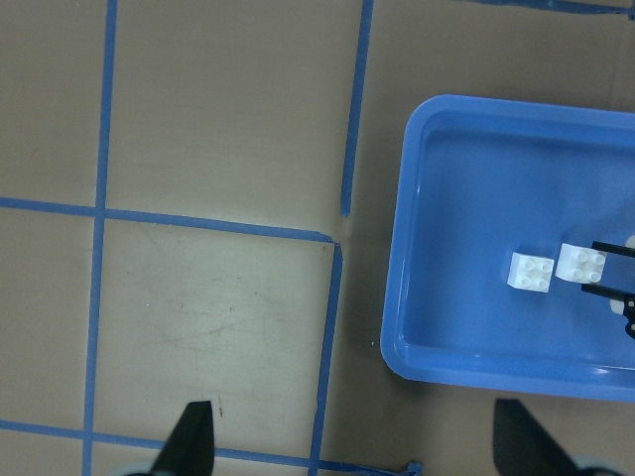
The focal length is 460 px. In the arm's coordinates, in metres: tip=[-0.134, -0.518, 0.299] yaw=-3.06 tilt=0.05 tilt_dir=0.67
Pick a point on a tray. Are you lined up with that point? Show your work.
Tray: at (402, 298)
Where the gripper would land: (344, 257)
Offset right in the image ≈ 0.058 m
Offset up in the image ≈ -0.041 m
Image right, in the arm's axes = (cos(yaw), sin(yaw)) = (cos(-3.06), sin(-3.06)) = (-0.997, -0.082)
Image up, in the arm's axes = (-sin(yaw), cos(yaw)) = (0.082, -0.997)
Move = offset right × image right + offset up × image up = 0.058 × (-0.997, -0.082) + (-0.041) × (0.082, -0.997) = (-0.061, 0.036) m
Target = tip + move = (-0.134, -0.518) + (-0.061, 0.036) = (-0.195, -0.482) m
Length of the move = √((-0.061)² + 0.036²) = 0.071 m
Lined up (within 0.02 m)? 0.071 ≥ 0.02, so no
